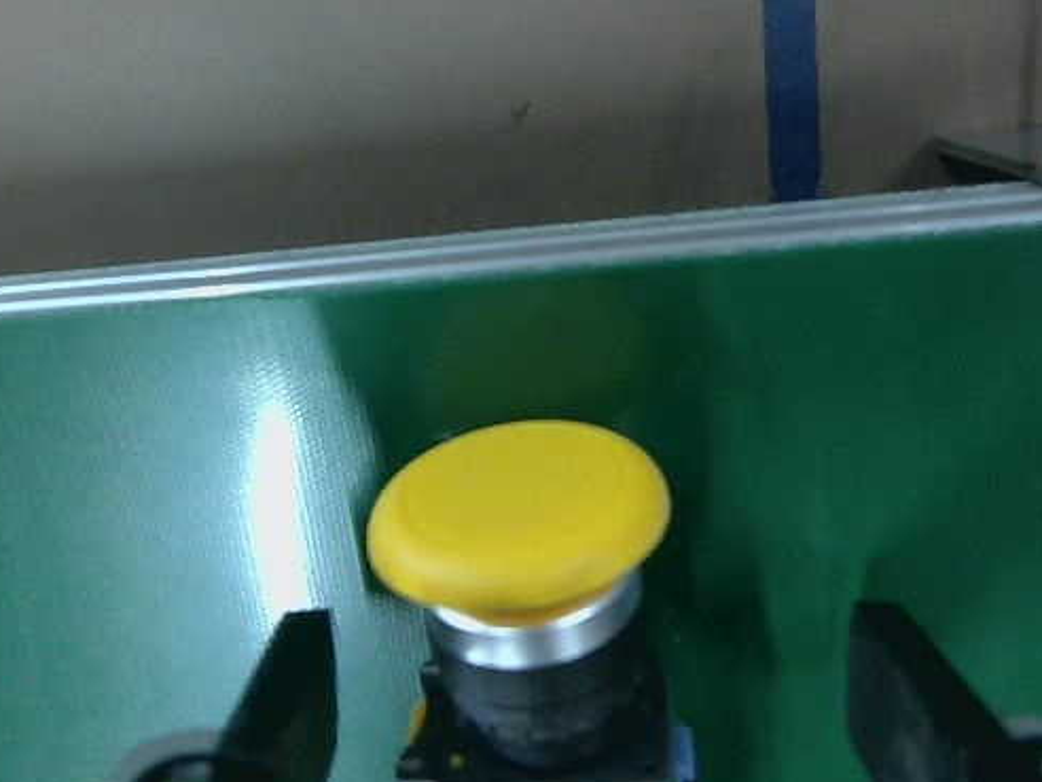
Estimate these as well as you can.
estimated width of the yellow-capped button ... 4.0 cm.
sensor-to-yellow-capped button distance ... 12.7 cm.
